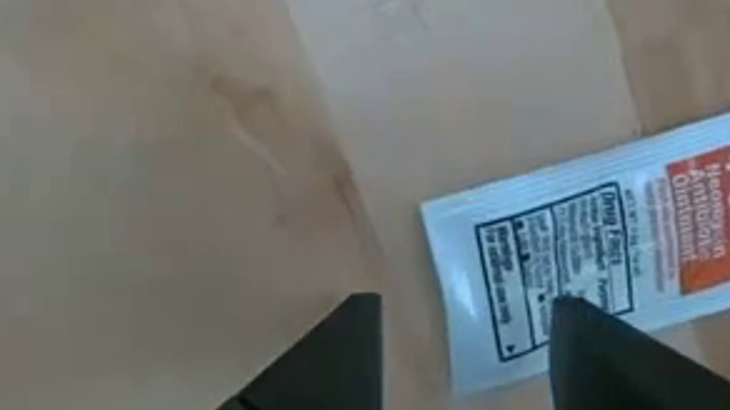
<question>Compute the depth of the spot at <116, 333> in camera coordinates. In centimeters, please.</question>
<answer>It's 11.4 cm away.</answer>
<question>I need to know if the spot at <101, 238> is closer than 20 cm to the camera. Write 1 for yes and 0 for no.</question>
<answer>1</answer>
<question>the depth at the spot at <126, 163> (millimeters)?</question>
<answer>The camera is 109 mm from the spot at <126, 163>.</answer>
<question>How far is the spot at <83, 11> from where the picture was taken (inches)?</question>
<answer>About 4.1 in.</answer>
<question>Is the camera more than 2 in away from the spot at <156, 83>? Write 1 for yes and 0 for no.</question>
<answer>1</answer>
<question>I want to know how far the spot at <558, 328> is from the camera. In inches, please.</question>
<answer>4.1 in.</answer>
